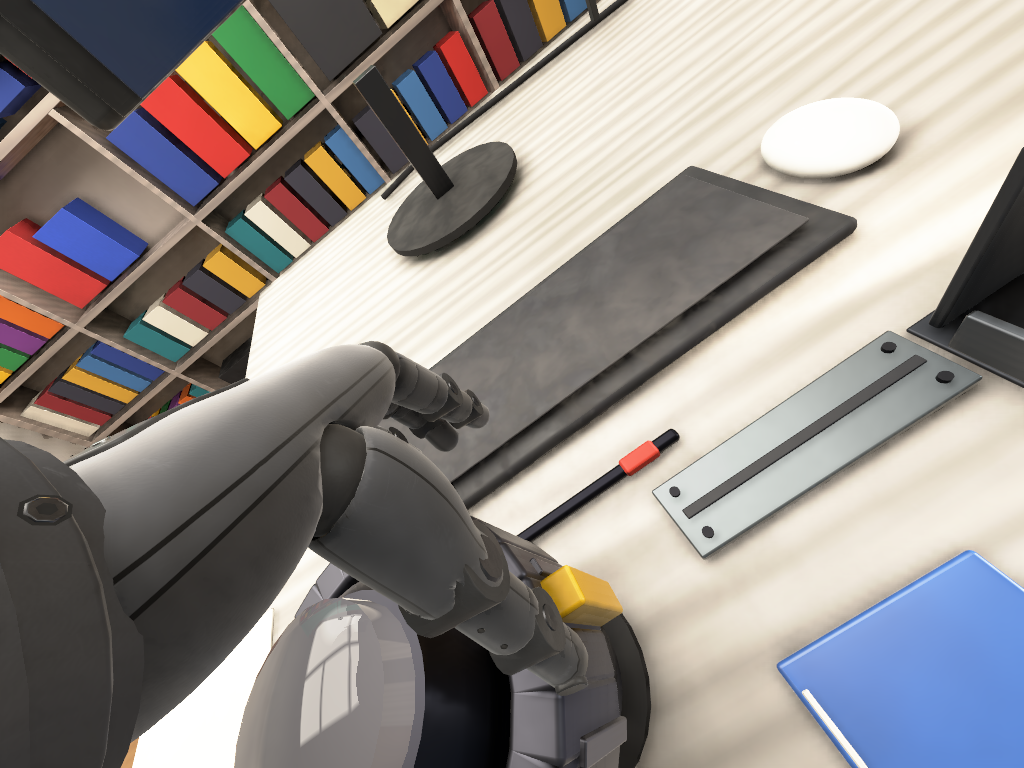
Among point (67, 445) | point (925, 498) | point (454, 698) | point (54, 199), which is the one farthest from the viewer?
point (67, 445)

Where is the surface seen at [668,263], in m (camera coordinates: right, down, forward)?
(0.168, -0.129, 0.401)

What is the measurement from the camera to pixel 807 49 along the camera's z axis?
515 millimetres

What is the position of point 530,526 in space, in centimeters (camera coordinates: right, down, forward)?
(1.7, 13.2, 34.6)

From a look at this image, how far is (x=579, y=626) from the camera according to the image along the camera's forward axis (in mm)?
164

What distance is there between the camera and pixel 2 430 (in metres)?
2.011

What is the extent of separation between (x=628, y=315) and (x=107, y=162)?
8.057 feet

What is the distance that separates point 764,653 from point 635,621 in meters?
0.080

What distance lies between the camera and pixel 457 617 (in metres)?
0.095

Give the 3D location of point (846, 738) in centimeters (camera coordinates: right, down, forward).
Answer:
(17.9, 19.0, 20.0)

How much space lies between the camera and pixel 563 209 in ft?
1.976

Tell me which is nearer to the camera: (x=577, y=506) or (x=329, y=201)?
(x=577, y=506)

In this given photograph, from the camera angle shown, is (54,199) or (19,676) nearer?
(19,676)

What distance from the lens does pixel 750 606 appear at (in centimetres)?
25.2

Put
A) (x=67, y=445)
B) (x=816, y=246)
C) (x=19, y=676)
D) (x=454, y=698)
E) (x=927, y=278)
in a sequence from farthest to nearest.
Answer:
(x=67, y=445)
(x=816, y=246)
(x=927, y=278)
(x=454, y=698)
(x=19, y=676)

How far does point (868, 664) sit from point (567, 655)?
0.216 meters

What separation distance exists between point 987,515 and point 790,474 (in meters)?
0.095

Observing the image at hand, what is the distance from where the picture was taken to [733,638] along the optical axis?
0.815 feet

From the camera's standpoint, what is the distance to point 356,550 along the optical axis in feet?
0.259

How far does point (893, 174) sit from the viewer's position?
36.1 cm

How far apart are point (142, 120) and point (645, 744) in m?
2.354

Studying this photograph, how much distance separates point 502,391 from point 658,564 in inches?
8.82
